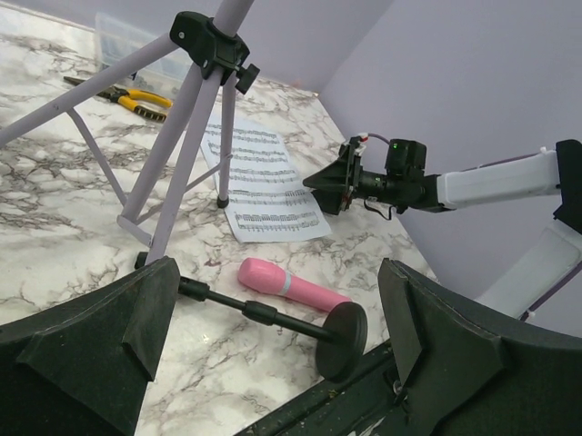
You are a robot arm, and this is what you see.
Distance of the surface at <422, 280> from the lens? Reply in plain English.
0.114 meters from the camera.
Distance of the surface at <344, 130> from the lens? Reply in plain English.
1.057 meters from the camera.
Distance of the surface at <242, 34> from the lens? Reply in plain English.
0.817 meters from the camera.
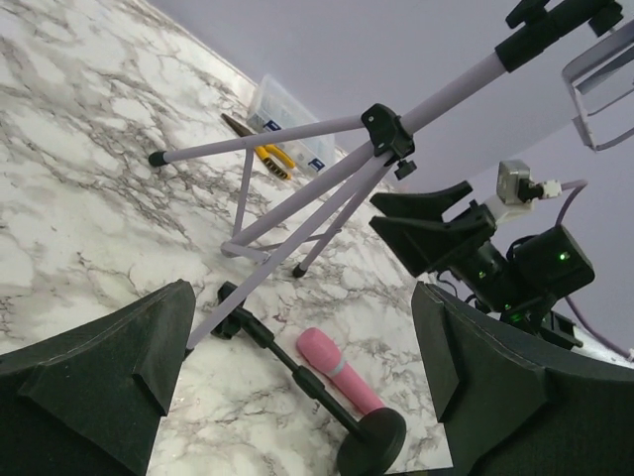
Distance of the surface at <104, 405> from the lens? Reply in plain English.
0.089 meters from the camera.
Distance of the surface at <160, 258> from the lens? Reply in plain English.
0.463 meters from the camera.
Distance of the surface at <196, 264> from the lens? Reply in plain English.
0.498 meters from the camera.
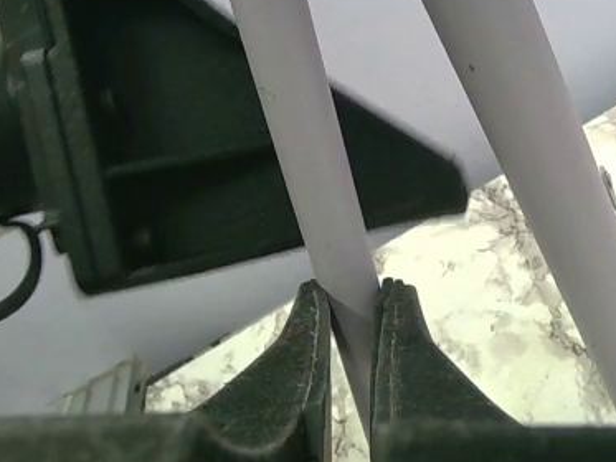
Distance of the surface at <127, 281> from the lens? Reply in plain English.
0.137 meters from the camera.
Distance of the surface at <192, 117> from the lens? Reply in plain English.
0.146 meters from the camera.
Distance of the surface at <172, 197> from the lens? Reply in plain English.
0.146 meters from the camera.
